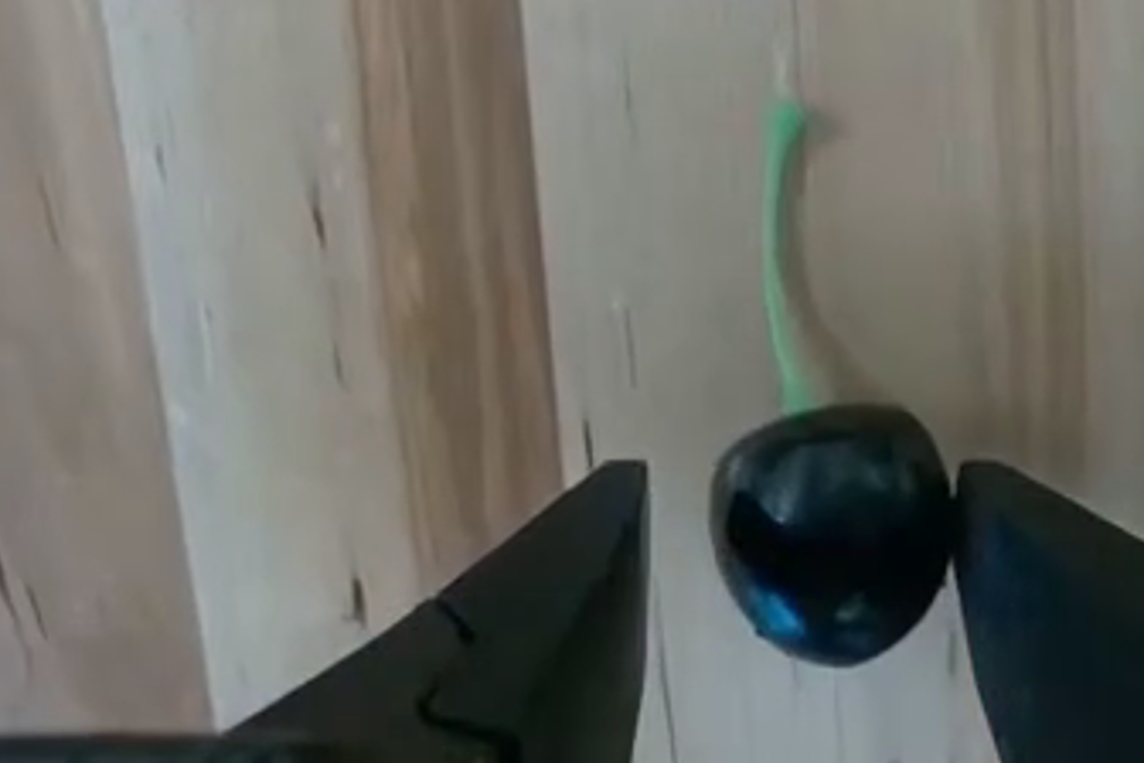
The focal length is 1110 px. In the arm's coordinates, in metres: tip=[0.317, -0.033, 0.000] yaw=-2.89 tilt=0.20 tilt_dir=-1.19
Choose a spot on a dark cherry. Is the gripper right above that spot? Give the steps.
Dark cherry: pixel (825, 533)
Spot straight below the gripper: (826, 520)
Error right in the picture ≈ -0.001 m
Error up in the picture ≈ 0.001 m
Picture right, in the arm's axes = (cos(yaw), sin(yaw)) = (cos(-2.89), sin(-2.89)) = (-0.969, -0.249)
Picture up, in the arm's axes = (-sin(yaw), cos(yaw)) = (0.249, -0.969)
Move = error right × picture right + error up × picture up = -0.001 × (-0.969, -0.249) + 0.001 × (0.249, -0.969) = (0.001, -0.001) m
New position = tip + move = (0.317, -0.033) + (0.001, -0.001) = (0.318, -0.034) m
Distance to move = √(0.001² + (-0.001)²) = 0.001 m
Lined up (within 0.02 m)? 0.001 < 0.02, so yes
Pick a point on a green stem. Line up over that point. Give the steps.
Green stem: pixel (777, 250)
Spot straight below the gripper: (826, 520)
Error right in the picture ≈ -0.005 m
Error up in the picture ≈ 0.026 m
Picture right, in the arm's axes = (cos(yaw), sin(yaw)) = (cos(-2.89), sin(-2.89)) = (-0.969, -0.249)
Picture up, in the arm's axes = (-sin(yaw), cos(yaw)) = (0.249, -0.969)
Move = error right × picture right + error up × picture up = -0.005 × (-0.969, -0.249) + 0.026 × (0.249, -0.969) = (0.011, -0.024) m
New position = tip + move = (0.317, -0.033) + (0.011, -0.024) = (0.328, -0.057) m
Distance to move = √(0.011² + (-0.024)²) = 0.026 m
Already lined up (within 0.02 m)? 0.026 ≥ 0.02, so no
